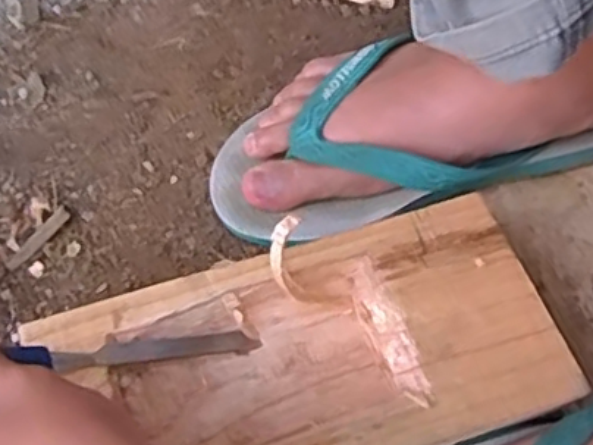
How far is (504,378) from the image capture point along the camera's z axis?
1.354ft

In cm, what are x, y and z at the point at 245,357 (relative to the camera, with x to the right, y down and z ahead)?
(-2.8, 7.3, 44.3)

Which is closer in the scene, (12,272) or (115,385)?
(115,385)

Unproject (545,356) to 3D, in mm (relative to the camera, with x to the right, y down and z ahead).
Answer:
(123, 66, 419)

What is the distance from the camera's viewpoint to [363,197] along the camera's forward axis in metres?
0.490

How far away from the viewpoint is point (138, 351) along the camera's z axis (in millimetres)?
396

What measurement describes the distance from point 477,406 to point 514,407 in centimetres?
1.8

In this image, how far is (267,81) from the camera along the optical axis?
21.18 inches

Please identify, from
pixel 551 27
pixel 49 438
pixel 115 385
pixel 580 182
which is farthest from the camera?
pixel 580 182

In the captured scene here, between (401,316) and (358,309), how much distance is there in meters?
0.032

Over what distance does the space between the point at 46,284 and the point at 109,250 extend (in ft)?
0.138

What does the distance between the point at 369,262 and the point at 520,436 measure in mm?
113

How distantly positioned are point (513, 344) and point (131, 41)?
30.6cm

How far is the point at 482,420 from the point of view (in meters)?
0.404

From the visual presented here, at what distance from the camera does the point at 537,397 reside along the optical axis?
1.347 feet

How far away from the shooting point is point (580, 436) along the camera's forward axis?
394mm

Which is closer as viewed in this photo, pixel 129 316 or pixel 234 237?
pixel 129 316

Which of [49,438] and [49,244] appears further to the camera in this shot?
[49,244]

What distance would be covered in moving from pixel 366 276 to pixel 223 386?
0.313 feet

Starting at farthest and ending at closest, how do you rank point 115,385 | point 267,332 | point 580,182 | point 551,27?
point 580,182
point 267,332
point 115,385
point 551,27

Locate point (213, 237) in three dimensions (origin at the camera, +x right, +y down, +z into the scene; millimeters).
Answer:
(-50, 9, 493)

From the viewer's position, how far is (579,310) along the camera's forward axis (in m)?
0.465

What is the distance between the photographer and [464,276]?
1.418 ft
